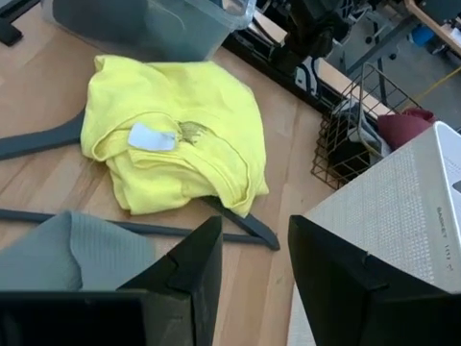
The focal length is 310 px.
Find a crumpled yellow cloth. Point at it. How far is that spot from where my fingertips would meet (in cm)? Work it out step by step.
Where the fingertips would meet: at (254, 227), depth ≈ 10.9 cm
Crumpled yellow cloth: at (175, 130), depth ≈ 36.6 cm
Ahead = object depth - fingertip depth = 36.6 - 10.9 = 25.7 cm
Right of the fingertips ≈ -6.8 cm
Down from the fingertips ≈ -7.1 cm
Straight-line distance = sqrt(ahead^2 + right^2 + down^2) = sqrt(25.7^2 + (-6.8)^2 + (-7.1)^2) = 27.5 cm
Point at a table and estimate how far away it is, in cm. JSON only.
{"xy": [12, 185], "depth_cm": 29.6}
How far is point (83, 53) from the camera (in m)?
0.409
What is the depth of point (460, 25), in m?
1.975
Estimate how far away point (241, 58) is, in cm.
57.8
